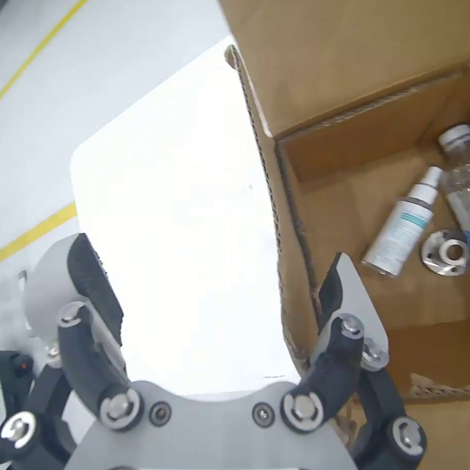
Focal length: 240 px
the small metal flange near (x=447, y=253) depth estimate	28 centimeters
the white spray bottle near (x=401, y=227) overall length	14 centimeters
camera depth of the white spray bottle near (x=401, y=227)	27 centimeters
